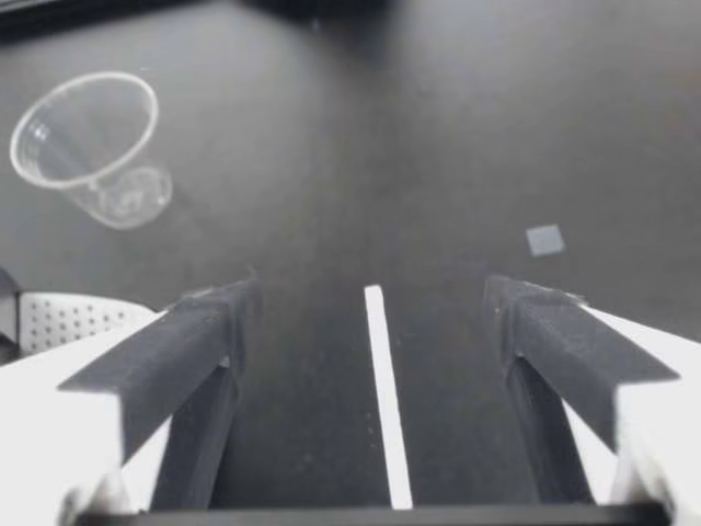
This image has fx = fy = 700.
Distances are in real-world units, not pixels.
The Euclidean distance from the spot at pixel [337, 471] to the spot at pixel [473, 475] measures 7 centimetres.
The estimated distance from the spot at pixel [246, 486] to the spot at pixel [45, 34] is 43 centimetres.
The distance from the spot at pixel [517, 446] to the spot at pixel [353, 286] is 13 centimetres.
